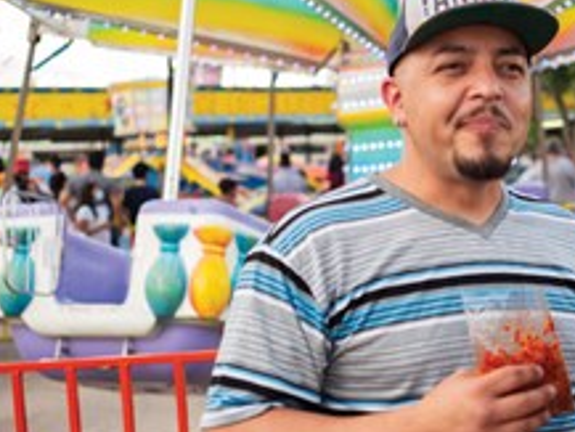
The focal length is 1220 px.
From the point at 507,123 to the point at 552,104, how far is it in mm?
35893

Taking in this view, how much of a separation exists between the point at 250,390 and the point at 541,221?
53 cm

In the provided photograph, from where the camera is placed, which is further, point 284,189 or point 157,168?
point 157,168

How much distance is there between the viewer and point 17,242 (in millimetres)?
7125

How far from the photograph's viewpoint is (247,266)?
1.63m

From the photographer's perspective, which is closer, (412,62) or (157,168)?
(412,62)

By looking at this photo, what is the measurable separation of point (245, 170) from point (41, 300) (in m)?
22.8

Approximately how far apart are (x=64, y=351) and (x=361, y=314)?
576cm

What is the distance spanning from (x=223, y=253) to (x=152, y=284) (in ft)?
1.31

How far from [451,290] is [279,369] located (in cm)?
26

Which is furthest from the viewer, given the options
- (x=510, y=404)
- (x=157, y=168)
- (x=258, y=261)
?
(x=157, y=168)

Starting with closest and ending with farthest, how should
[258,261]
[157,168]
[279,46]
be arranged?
[258,261], [279,46], [157,168]

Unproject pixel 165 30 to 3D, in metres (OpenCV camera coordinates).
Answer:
(-1.01, -1.57, 10.69)

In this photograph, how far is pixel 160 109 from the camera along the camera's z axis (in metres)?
40.1

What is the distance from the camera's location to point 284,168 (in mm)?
20244

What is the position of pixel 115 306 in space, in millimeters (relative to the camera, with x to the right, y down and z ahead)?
(-906, 485, 6720)

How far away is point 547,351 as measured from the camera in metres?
1.44

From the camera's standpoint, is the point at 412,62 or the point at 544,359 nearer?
the point at 544,359

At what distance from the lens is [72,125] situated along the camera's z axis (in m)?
45.7

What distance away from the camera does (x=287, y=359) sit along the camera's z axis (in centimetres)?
157

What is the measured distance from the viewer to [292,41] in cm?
1180

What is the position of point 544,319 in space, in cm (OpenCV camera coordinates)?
(31, 12, 144)

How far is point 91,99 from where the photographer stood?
149ft
